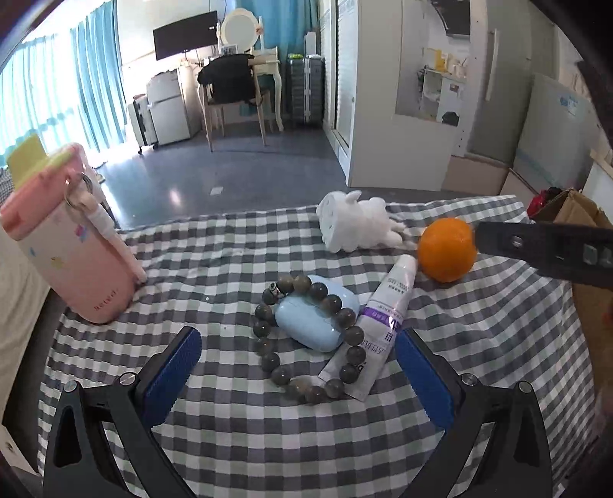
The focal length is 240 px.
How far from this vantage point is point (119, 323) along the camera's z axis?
154 mm

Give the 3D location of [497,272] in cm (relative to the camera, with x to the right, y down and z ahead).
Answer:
(19.5, 0.9, 16.9)

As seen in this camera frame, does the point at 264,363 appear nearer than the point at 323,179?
Yes

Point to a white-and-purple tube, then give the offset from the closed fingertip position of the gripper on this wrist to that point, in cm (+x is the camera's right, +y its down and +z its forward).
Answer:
[377, 331], offset (5.3, 1.0, 1.4)

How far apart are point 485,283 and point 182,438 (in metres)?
0.266

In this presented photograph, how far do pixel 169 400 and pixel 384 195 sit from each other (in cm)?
129.3

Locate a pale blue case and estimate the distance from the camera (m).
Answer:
(317, 314), 0.140 m

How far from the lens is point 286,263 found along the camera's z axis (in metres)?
0.193

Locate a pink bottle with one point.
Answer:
(72,252)

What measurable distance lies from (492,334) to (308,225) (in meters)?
0.192

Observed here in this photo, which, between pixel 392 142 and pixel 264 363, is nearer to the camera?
pixel 264 363

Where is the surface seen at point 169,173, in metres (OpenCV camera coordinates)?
(-0.975, -0.680, 1.510)

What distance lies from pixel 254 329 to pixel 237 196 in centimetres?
118.0

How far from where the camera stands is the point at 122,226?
112.0cm

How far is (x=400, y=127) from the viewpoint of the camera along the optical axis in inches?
37.48

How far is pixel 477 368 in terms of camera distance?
0.120 m

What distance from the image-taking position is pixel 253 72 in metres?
1.231

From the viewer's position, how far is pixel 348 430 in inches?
4.28

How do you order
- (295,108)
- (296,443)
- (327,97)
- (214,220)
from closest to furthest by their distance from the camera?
1. (296,443)
2. (214,220)
3. (327,97)
4. (295,108)

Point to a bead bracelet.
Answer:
[306,337]

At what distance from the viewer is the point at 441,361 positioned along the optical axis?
7.3cm

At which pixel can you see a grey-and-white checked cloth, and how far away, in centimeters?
[238, 428], 11.1 centimeters
